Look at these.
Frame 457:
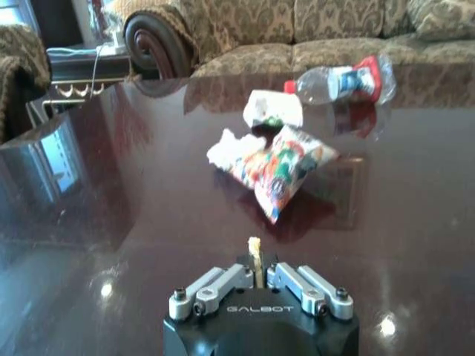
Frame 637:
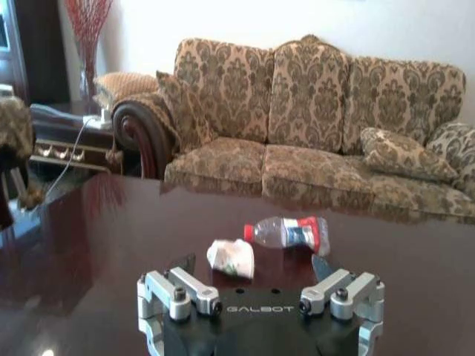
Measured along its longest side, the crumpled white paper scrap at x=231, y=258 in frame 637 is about 11 centimeters.
